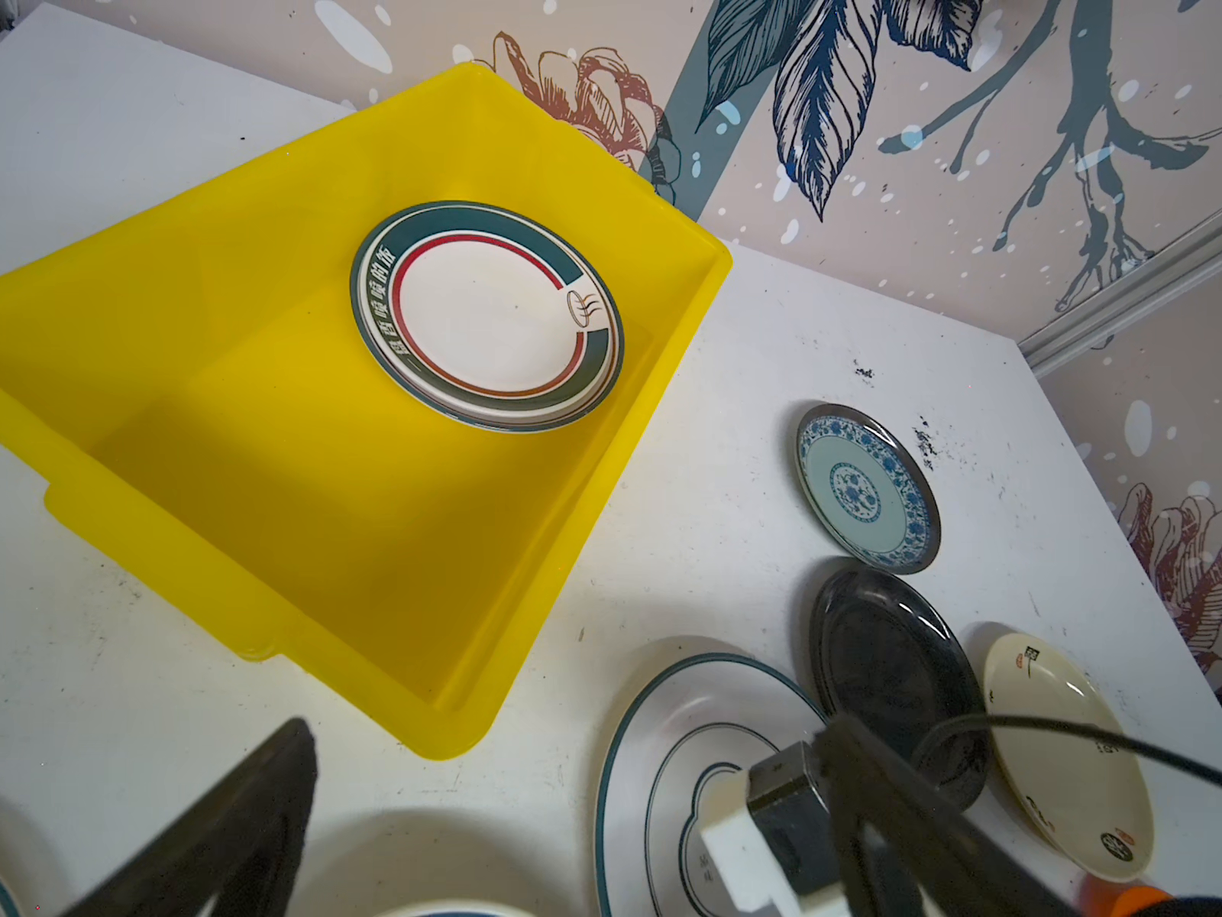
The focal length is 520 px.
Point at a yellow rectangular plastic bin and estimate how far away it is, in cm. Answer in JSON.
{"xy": [366, 536], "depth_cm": 29.2}
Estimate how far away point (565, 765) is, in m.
0.28
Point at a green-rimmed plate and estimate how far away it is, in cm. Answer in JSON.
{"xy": [484, 310], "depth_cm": 38.1}
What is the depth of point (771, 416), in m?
0.47
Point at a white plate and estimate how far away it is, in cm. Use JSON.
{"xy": [718, 711], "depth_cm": 31.0}
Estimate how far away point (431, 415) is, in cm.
34.2
